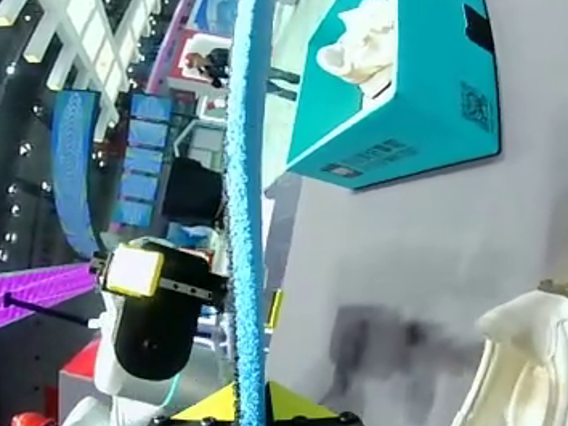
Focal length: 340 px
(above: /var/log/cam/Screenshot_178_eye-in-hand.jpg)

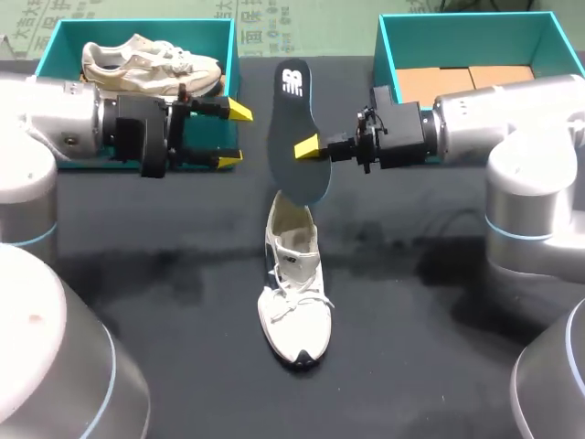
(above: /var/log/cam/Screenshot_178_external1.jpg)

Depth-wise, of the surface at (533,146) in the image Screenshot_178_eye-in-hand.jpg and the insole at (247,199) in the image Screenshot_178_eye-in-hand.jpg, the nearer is the insole at (247,199) in the image Screenshot_178_eye-in-hand.jpg.
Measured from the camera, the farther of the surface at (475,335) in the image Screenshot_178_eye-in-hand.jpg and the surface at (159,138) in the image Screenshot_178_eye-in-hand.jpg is the surface at (159,138) in the image Screenshot_178_eye-in-hand.jpg.
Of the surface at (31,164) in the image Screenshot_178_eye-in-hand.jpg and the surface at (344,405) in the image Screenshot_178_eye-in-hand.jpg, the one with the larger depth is the surface at (31,164) in the image Screenshot_178_eye-in-hand.jpg.
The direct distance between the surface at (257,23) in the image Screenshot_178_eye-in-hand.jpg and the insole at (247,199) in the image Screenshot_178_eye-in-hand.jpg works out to 4.8cm.
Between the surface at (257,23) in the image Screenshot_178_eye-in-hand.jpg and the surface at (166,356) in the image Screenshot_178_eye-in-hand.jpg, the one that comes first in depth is the surface at (257,23) in the image Screenshot_178_eye-in-hand.jpg.
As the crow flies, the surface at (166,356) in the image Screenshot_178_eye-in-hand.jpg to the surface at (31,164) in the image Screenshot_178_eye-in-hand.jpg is 816.3cm.
